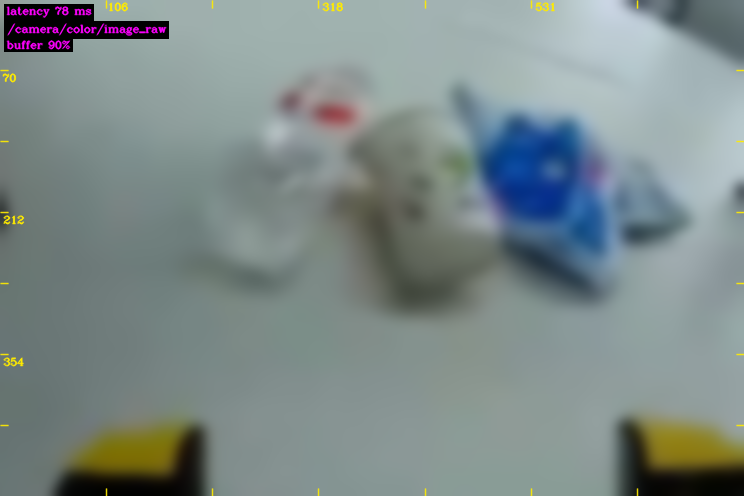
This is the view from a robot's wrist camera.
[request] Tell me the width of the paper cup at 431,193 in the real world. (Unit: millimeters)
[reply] 56 mm.
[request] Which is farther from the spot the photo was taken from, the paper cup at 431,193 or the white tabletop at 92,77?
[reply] The white tabletop.
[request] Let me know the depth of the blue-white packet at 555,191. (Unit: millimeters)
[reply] 359 mm.
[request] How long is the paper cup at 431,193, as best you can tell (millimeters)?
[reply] 100 mm.
